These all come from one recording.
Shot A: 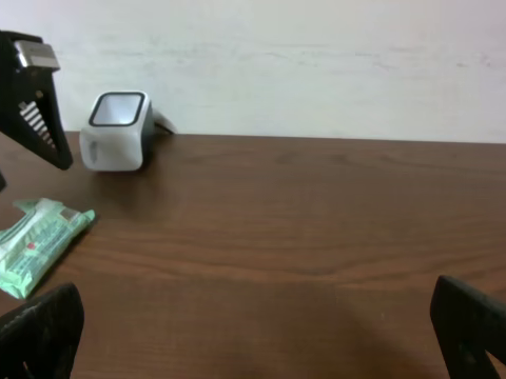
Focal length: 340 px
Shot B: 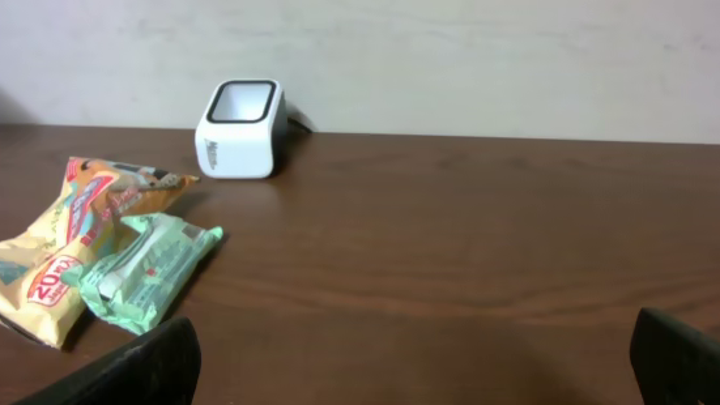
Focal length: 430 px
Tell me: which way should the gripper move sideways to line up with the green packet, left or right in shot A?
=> left
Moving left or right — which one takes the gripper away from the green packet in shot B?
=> right
